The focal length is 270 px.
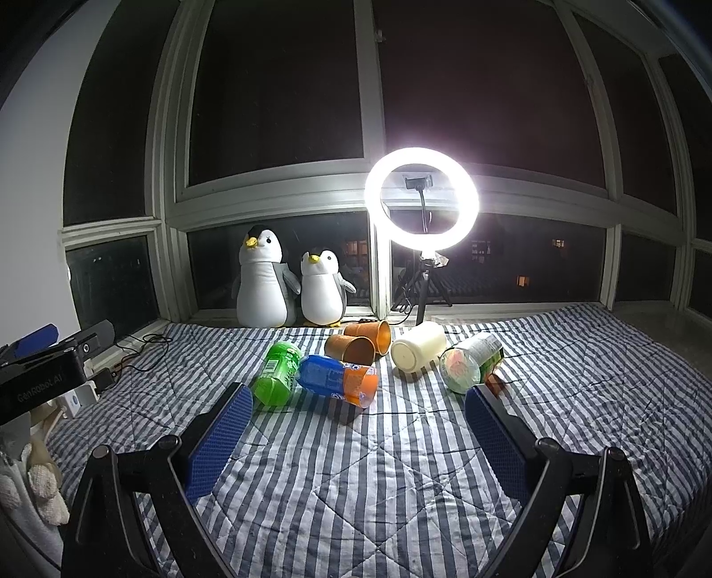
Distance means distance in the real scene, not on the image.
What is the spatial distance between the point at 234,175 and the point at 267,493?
83.0cm

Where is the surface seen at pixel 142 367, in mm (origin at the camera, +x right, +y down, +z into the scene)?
(-544, 149, 524)

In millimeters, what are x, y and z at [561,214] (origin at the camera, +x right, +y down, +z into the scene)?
(664, -307, 674)

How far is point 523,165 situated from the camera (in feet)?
2.180

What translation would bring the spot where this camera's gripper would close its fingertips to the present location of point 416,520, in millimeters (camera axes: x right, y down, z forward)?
(60, 187, 90)

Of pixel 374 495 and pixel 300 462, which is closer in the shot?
pixel 374 495

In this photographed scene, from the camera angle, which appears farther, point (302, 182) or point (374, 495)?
point (302, 182)

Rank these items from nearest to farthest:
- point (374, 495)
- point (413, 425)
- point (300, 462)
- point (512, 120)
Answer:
point (374, 495), point (300, 462), point (413, 425), point (512, 120)

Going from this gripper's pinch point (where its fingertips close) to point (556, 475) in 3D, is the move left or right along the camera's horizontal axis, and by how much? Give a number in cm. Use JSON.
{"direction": "right", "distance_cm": 5.4}

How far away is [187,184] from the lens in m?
0.745

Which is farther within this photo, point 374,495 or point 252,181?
point 252,181

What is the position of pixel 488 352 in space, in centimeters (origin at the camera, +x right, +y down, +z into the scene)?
(21.8, 7.4, 41.8)

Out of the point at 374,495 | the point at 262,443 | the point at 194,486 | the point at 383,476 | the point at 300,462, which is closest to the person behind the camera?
the point at 194,486

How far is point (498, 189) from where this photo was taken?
675 mm

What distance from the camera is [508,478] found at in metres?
0.067

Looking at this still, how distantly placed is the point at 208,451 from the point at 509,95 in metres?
1.054

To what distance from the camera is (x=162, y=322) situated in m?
0.809

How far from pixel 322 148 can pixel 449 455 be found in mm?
800

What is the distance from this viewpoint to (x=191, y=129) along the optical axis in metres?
0.688

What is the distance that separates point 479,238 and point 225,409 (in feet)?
2.779

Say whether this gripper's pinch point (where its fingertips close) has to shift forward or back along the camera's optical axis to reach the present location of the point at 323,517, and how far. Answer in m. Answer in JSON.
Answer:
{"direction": "forward", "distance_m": 0.100}

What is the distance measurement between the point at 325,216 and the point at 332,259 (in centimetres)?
15.9

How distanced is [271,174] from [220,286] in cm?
44.2

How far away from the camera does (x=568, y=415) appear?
1.055 feet

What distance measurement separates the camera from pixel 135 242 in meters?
0.686

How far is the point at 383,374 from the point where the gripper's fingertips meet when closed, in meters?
0.394

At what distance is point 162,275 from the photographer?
0.801 m
